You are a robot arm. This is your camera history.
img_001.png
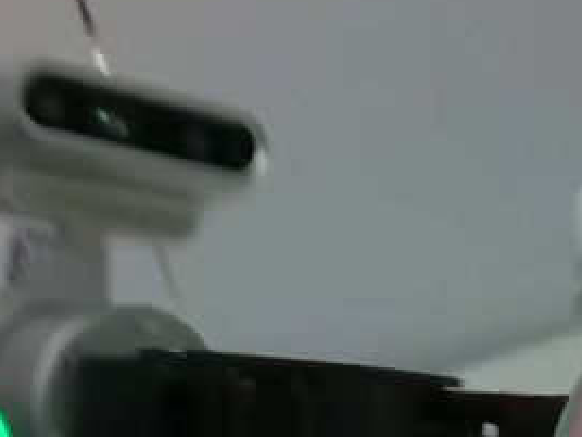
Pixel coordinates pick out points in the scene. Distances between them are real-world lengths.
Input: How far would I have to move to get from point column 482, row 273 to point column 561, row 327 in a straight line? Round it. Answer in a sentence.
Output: The real-world distance between point column 482, row 273 and point column 561, row 327 is approximately 7 centimetres.
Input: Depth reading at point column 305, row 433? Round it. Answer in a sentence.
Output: Point column 305, row 433 appears at a camera distance of 33 centimetres.
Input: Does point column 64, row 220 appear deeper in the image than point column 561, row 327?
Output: no
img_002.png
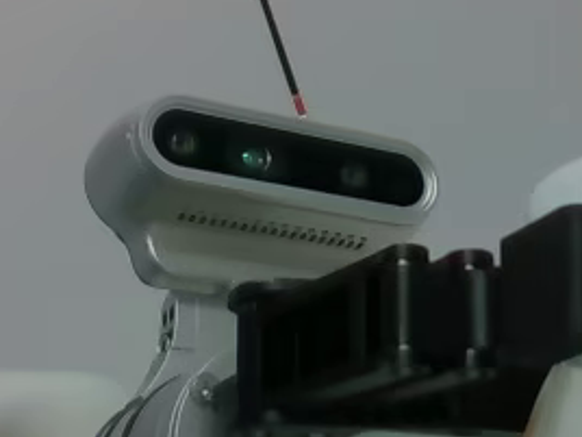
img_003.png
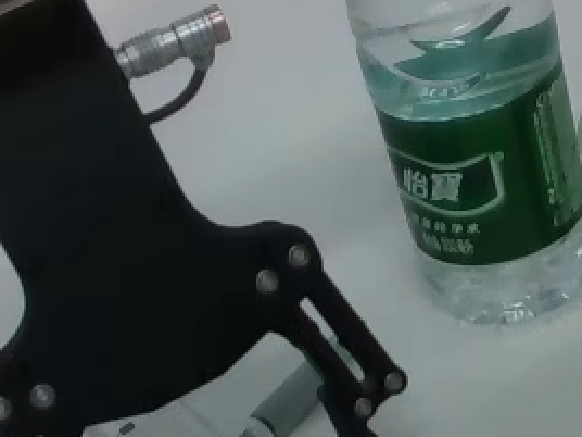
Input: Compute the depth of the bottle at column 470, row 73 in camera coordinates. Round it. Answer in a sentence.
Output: Along the camera's viewing axis, the bottle at column 470, row 73 is 38 centimetres out.
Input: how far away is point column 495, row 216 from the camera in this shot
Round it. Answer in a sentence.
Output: From the viewpoint of this photo, point column 495, row 216 is 40 centimetres away.
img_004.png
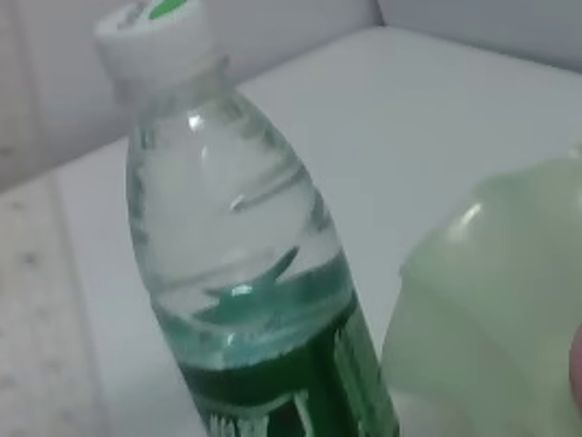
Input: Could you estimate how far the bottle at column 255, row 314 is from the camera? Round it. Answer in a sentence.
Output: The bottle at column 255, row 314 appears at a camera distance of 38 centimetres.
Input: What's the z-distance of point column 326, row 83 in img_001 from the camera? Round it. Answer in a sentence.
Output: As far as I can tell, point column 326, row 83 in img_001 is 82 centimetres from the camera.
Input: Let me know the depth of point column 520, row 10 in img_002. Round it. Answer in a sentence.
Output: Point column 520, row 10 in img_002 sits 76 centimetres from the camera.
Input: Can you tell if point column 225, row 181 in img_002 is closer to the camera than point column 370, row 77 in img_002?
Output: yes
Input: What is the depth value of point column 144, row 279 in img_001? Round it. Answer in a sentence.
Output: Measured from the camera, point column 144, row 279 in img_001 is 84 centimetres away.
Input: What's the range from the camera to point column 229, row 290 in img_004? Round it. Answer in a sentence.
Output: From the lens, point column 229, row 290 in img_004 is about 38 centimetres away.
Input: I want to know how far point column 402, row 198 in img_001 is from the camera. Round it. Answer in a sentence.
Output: As far as I can tell, point column 402, row 198 in img_001 is 85 centimetres from the camera.
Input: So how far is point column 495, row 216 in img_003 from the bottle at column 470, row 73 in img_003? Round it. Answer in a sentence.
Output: The direct distance between point column 495, row 216 in img_003 and the bottle at column 470, row 73 in img_003 works out to 5 centimetres.
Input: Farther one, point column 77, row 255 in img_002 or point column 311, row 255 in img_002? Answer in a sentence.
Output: In terms of distance to the camera, between point column 77, row 255 in img_002 and point column 311, row 255 in img_002 the larger belongs to point column 77, row 255 in img_002.
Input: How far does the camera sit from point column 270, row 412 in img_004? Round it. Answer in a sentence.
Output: The depth of point column 270, row 412 in img_004 is 39 centimetres.
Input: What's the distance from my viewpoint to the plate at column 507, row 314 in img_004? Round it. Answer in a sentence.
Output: The depth of the plate at column 507, row 314 in img_004 is 47 centimetres.
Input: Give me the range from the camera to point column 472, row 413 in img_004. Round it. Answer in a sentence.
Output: The image puts point column 472, row 413 in img_004 at a depth of 38 centimetres.
